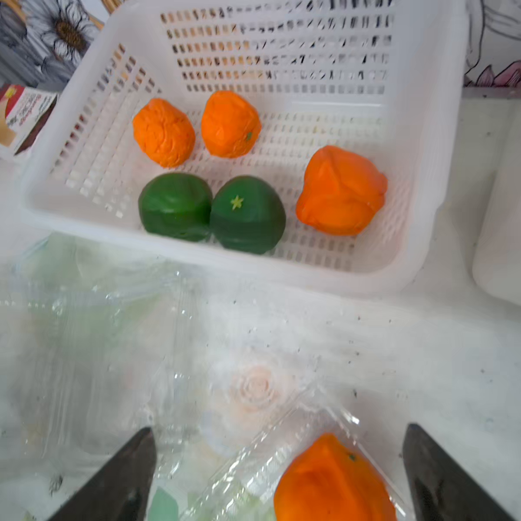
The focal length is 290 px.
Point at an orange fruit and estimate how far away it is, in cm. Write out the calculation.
Position in the image: (231, 125)
Edges: (202, 117), (258, 134)
Apparent size = √((258 - 202)² + (134 - 117)²) = 59 px
Physical size ≈ 6.1 cm
Depth = focal length · physical size / apparent size = 290 · 6.1 / 59 = 30.0 cm
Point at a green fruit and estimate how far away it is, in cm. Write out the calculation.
Position in the image: (248, 210)
Edges: (211, 208), (286, 220)
Apparent size = √((286 - 211)² + (220 - 208)²) = 76 px
Physical size ≈ 6.8 cm
Depth = focal length · physical size / apparent size = 290 · 6.8 / 76 = 25.9 cm
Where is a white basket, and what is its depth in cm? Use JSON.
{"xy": [347, 71], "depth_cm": 31.6}
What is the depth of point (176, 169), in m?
0.373
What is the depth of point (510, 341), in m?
0.234
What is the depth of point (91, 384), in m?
0.310
